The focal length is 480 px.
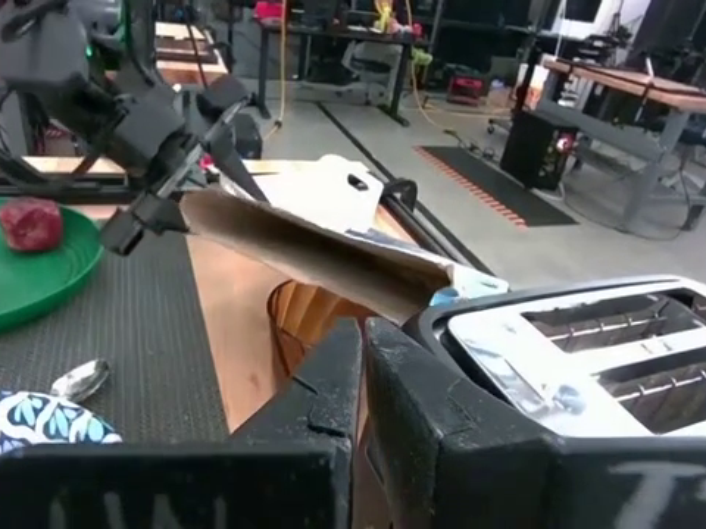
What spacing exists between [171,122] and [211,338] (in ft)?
0.646

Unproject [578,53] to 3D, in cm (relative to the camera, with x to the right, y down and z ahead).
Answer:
(155.6, -145.9, 336.6)

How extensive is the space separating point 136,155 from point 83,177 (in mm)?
406

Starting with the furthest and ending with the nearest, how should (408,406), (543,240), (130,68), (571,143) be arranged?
(571,143), (543,240), (130,68), (408,406)

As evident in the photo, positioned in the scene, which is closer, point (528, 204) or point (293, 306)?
point (293, 306)

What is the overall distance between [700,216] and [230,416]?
3.806 m

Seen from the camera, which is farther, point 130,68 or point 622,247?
point 622,247

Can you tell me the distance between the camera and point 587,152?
3.518 meters

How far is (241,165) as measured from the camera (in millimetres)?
416

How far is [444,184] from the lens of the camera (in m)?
3.304

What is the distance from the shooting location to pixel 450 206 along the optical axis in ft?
9.775

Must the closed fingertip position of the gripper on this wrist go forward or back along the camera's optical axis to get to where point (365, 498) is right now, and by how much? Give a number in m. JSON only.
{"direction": "forward", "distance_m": 0.144}

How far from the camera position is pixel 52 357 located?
393 millimetres

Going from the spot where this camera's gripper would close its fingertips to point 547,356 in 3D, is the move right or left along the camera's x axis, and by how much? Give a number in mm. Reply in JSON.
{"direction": "right", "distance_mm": 79}

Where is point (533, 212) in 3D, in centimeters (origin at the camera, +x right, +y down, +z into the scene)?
(112.2, -32.8, 305.3)

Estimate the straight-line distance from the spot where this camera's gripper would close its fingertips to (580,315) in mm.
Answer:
181

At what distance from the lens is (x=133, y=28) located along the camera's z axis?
0.376 metres

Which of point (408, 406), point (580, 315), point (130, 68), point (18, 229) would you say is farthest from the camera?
point (18, 229)

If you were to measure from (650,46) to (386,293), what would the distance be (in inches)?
149.00

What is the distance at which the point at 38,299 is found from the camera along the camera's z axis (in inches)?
16.44

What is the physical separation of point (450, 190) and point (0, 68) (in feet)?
10.032

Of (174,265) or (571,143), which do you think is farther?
(571,143)

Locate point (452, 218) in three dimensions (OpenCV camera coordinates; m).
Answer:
(0.573, -0.270, 2.819)

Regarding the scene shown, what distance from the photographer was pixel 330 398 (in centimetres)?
6.8

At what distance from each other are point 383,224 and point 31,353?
0.467 m

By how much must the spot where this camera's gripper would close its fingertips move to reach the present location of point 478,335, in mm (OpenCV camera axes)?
(51, 14, 106)

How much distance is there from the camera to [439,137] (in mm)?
4235
